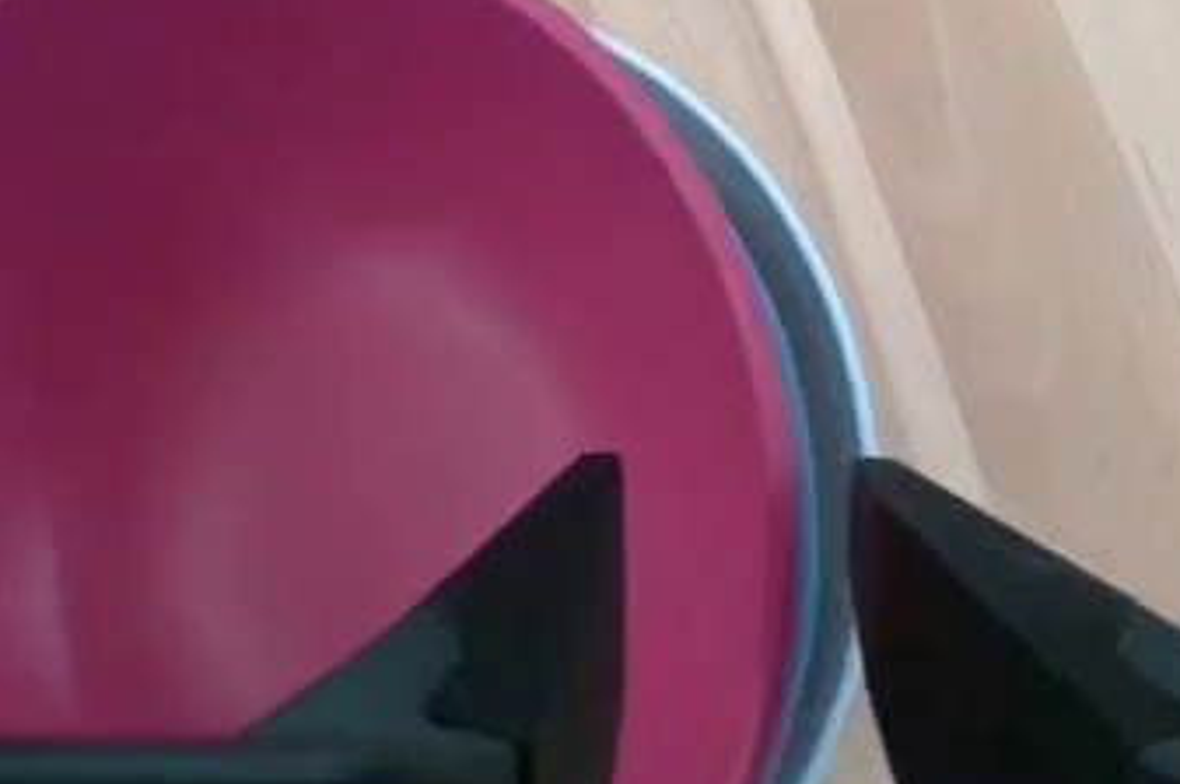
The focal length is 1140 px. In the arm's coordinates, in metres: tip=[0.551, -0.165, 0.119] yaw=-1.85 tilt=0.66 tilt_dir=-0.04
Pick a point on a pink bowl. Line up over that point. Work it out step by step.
Pink bowl: pixel (243, 253)
Going straight down, the gripper lands at: (744, 561)
Offset right in the picture ≈ -0.083 m
Offset up in the picture ≈ 0.052 m
Picture right, in the arm's axes = (cos(yaw), sin(yaw)) = (cos(-1.85), sin(-1.85)) = (-0.276, -0.961)
Picture up, in the arm's axes = (-sin(yaw), cos(yaw)) = (0.961, -0.276)
Move = offset right × picture right + offset up × picture up = -0.083 × (-0.276, -0.961) + 0.052 × (0.961, -0.276) = (0.073, 0.065) m
Goal = tip + move = (0.551, -0.165) + (0.073, 0.065) = (0.624, -0.100) m
Length of the move = √(0.073² + 0.065²) = 0.098 m
Lined up to begin with (within 0.02 m)? 0.098 ≥ 0.02, so no
